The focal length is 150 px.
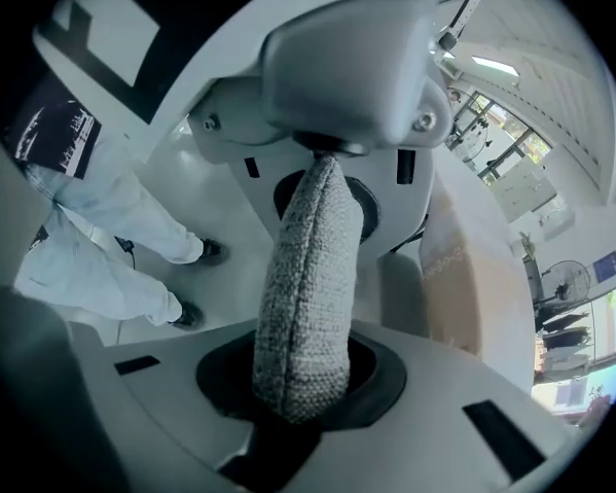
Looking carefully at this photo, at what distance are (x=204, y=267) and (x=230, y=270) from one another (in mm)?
164

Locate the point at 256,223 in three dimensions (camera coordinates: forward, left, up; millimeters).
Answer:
(925, 318, 139)

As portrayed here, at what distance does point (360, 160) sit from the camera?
75 millimetres

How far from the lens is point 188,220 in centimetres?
85.4

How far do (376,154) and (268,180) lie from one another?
72 mm

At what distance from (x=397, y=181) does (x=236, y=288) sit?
0.875 meters

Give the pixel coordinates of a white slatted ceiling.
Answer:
(532, 94)

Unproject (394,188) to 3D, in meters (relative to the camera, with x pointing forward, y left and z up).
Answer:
(0.082, -0.052, 0.034)

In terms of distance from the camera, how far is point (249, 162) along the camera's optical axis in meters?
0.096

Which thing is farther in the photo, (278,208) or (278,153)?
(278,208)

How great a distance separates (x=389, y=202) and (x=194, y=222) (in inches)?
43.27

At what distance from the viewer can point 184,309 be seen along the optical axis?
2.076 feet

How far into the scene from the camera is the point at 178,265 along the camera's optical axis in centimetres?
75.3

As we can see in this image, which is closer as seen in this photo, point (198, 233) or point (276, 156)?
point (276, 156)

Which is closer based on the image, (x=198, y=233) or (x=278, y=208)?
(x=278, y=208)

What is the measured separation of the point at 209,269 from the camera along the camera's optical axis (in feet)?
2.612

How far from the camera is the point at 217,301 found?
2.440ft

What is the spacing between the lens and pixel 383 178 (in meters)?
0.080
